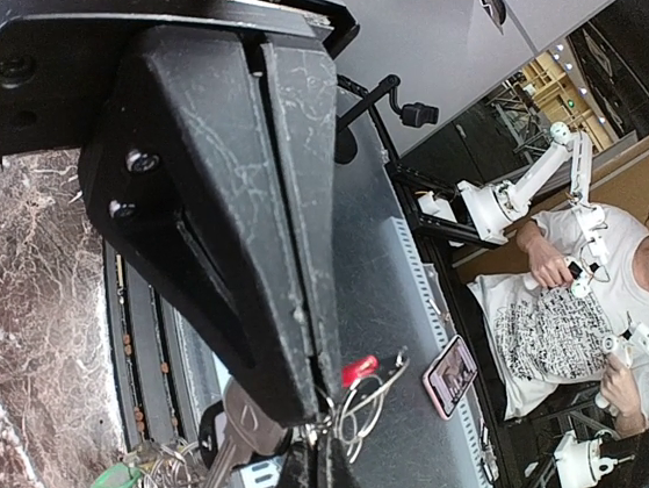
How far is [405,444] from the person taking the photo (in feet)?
1.42

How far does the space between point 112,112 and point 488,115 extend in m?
6.06

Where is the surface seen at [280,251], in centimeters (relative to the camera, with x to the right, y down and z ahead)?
(-0.8, 0.1, 7.1)

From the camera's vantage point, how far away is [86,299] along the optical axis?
0.895 feet

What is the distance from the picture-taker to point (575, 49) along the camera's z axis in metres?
4.66

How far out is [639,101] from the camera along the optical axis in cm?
369.5

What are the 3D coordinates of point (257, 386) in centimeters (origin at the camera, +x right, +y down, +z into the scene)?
(-1.5, 3.1, 8.3)

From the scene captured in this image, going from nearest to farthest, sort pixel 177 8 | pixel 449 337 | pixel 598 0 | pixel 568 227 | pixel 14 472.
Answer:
pixel 177 8 → pixel 14 472 → pixel 449 337 → pixel 568 227 → pixel 598 0

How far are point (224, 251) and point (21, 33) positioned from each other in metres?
0.05

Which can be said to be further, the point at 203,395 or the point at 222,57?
the point at 203,395

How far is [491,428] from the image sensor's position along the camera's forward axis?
59.8 centimetres

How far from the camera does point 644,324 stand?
0.62 meters

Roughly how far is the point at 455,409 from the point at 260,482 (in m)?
0.35

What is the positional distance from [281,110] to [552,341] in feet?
2.79

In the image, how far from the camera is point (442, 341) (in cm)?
59.4

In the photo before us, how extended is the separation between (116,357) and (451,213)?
2.485 feet

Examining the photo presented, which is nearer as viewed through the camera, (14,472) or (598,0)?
(14,472)

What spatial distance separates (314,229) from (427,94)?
1206mm

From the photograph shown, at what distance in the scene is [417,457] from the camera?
0.44 m

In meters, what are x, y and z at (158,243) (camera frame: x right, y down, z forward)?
(-0.041, 0.000, 0.094)

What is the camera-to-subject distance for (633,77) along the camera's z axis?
3602 millimetres

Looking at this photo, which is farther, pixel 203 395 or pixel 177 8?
pixel 203 395

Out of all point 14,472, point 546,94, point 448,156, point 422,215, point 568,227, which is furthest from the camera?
point 546,94
